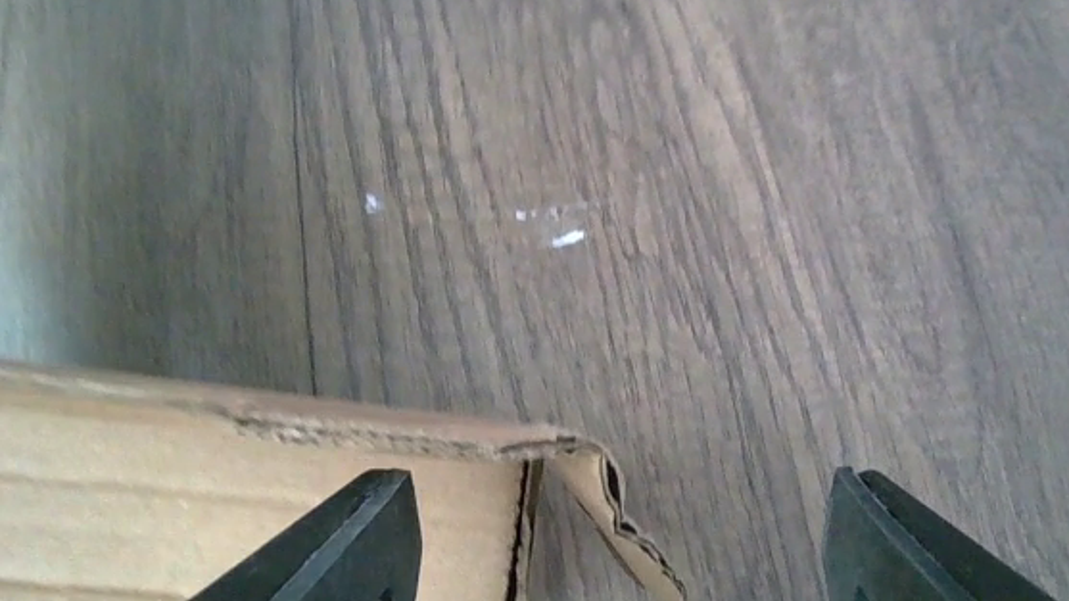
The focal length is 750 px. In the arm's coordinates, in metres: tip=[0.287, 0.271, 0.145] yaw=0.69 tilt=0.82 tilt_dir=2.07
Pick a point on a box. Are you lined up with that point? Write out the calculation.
Box: at (142, 484)
Spot straight below the gripper: (526, 522)
Error right in the image ~ -0.072 m
Error up in the image ~ 0.004 m
Image right, in the arm's axes = (cos(yaw), sin(yaw)) = (cos(0.69), sin(0.69)) = (0.771, 0.637)
Image up, in the arm's axes = (-sin(yaw), cos(yaw)) = (-0.637, 0.771)
Move = error right * image right + error up * image up = -0.072 * (0.771, 0.637) + 0.004 * (-0.637, 0.771) = (-0.058, -0.043) m
Goal = tip + move = (0.287, 0.271) + (-0.058, -0.043) = (0.229, 0.228) m
Length of the move = sqrt((-0.058)**2 + (-0.043)**2) = 0.072 m
Lined up (within 0.02 m)? 0.072 >= 0.02, so no
